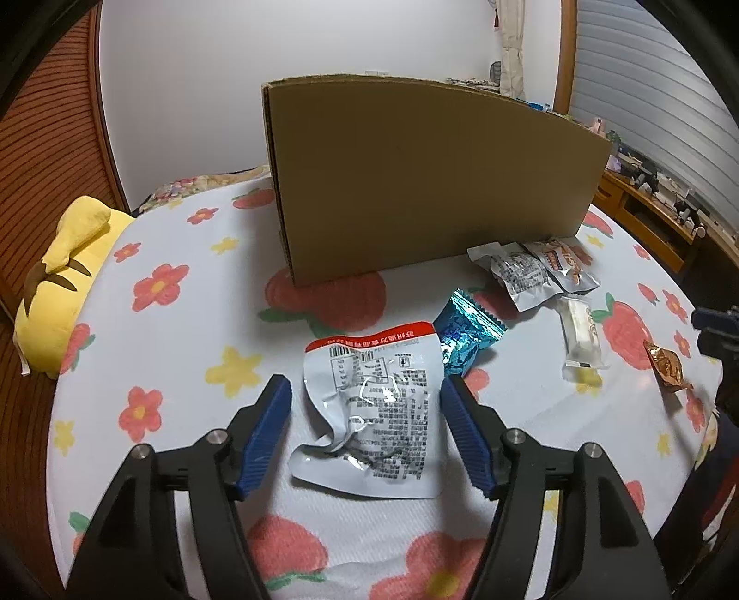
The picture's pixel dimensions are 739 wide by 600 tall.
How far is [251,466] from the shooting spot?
67 mm

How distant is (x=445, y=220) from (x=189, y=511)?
21.3 cm

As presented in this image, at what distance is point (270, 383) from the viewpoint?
103 mm

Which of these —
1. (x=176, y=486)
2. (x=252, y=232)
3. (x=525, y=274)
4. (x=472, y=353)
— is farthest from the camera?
(x=252, y=232)

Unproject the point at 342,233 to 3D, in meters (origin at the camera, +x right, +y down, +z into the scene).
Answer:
(-0.014, -0.040, 0.153)

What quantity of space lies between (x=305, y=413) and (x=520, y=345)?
12.2 centimetres

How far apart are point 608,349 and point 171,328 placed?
0.960 ft

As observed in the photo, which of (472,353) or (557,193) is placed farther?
(557,193)

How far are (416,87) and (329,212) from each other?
7.7cm

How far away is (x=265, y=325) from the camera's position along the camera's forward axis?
0.152 m

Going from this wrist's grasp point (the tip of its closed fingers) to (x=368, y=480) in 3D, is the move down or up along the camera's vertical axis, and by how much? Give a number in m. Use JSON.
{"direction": "down", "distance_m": 0.033}

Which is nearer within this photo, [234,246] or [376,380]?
[376,380]

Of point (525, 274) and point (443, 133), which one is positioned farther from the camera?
point (525, 274)

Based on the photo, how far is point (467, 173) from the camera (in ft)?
0.478

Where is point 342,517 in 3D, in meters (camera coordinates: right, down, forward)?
(-0.010, 0.083, 0.088)

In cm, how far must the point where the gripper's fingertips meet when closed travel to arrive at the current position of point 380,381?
2.2

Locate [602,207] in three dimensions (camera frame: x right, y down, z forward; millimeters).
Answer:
(1051, -436, 886)

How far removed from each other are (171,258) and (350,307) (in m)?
0.165

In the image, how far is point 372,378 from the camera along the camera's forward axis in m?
0.111

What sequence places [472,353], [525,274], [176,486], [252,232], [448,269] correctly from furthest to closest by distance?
[252,232]
[448,269]
[525,274]
[472,353]
[176,486]

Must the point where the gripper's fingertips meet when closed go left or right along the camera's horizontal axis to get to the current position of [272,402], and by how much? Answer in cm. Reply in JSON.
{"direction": "left", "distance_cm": 3.3}

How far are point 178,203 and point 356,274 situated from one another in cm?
26.2

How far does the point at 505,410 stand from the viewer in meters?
0.120

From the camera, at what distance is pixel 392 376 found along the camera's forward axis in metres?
0.112

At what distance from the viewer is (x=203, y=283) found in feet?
0.574

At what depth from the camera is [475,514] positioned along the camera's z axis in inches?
3.40

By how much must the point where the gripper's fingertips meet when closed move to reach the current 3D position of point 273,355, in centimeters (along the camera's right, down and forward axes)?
(-4.8, -0.9, 0.8)
